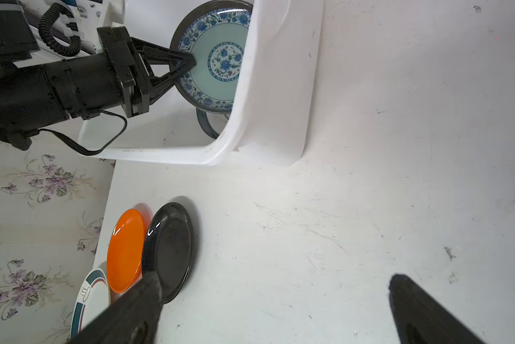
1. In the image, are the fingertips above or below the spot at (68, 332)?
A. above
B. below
A. above
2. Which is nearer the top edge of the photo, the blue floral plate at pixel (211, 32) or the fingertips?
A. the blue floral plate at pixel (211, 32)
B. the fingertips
A. the blue floral plate at pixel (211, 32)
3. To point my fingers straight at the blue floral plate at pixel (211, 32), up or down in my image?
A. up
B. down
A. up
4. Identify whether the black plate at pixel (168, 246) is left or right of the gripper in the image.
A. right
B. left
B. left
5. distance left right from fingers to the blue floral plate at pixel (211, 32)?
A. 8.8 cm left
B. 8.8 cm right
A. 8.8 cm left
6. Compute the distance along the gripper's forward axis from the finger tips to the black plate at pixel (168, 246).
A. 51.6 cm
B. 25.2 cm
B. 25.2 cm
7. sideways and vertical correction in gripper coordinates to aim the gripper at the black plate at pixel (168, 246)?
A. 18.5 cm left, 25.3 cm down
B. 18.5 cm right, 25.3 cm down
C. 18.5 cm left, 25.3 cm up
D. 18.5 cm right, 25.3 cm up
A. 18.5 cm left, 25.3 cm down
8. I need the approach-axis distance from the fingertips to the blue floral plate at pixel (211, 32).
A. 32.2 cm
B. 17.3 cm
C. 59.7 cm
A. 32.2 cm
